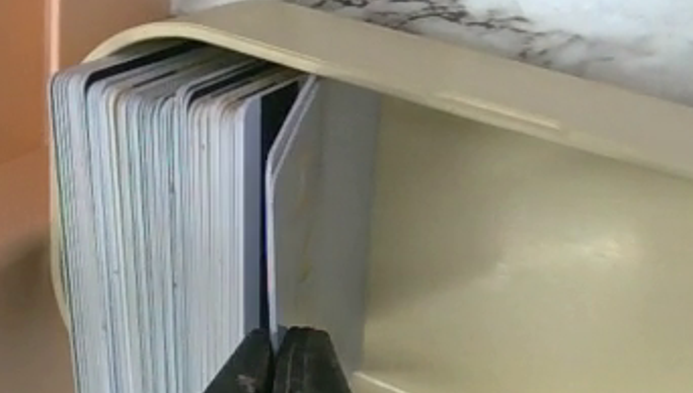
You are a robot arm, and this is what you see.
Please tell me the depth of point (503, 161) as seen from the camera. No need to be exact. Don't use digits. Nineteen centimetres.
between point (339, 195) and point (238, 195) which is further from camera Point (339, 195).
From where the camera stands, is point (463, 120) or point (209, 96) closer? Point (209, 96).
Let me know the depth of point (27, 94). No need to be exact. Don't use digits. Twenty-two centimetres.
